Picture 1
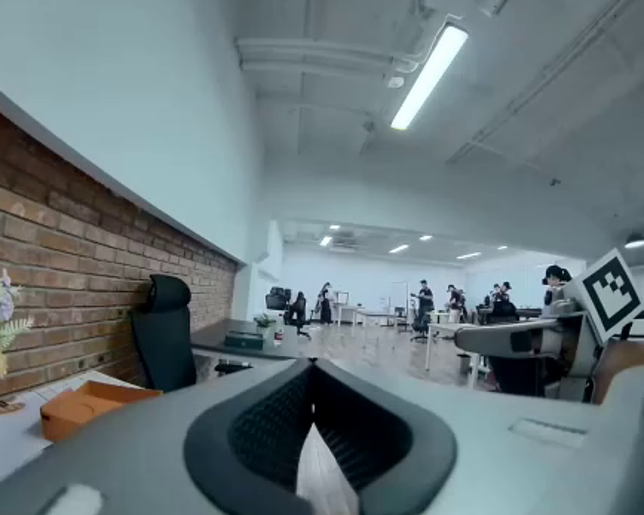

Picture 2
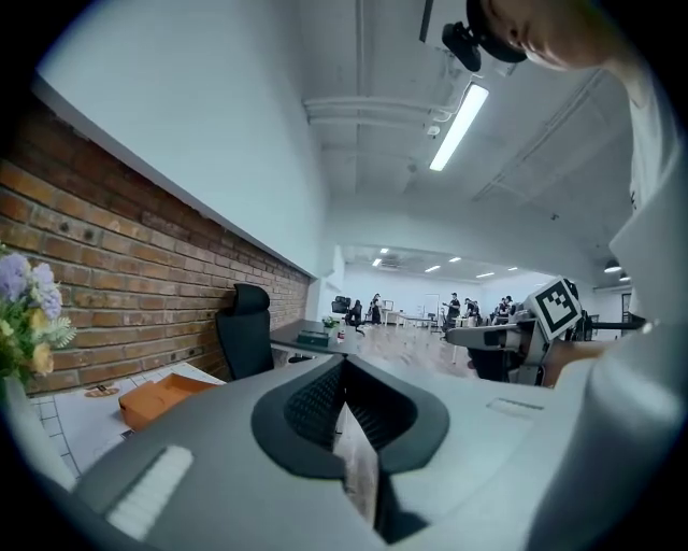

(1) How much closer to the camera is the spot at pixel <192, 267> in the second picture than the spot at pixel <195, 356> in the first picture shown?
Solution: 3.0 ft.
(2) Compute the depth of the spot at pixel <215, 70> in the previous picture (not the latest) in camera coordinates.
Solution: Roughly 3.3 ft.
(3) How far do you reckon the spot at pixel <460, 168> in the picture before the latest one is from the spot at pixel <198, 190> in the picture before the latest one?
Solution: Roughly 13.0 ft.
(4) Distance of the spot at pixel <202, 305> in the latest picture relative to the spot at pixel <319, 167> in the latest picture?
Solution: Roughly 6.8 ft.
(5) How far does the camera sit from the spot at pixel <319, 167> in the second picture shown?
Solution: Roughly 6.3 ft.
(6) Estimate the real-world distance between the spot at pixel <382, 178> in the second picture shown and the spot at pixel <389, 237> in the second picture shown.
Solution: Roughly 3.4 ft.
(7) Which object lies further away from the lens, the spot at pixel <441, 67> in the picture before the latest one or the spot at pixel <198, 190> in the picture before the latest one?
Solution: The spot at pixel <441, 67> in the picture before the latest one.
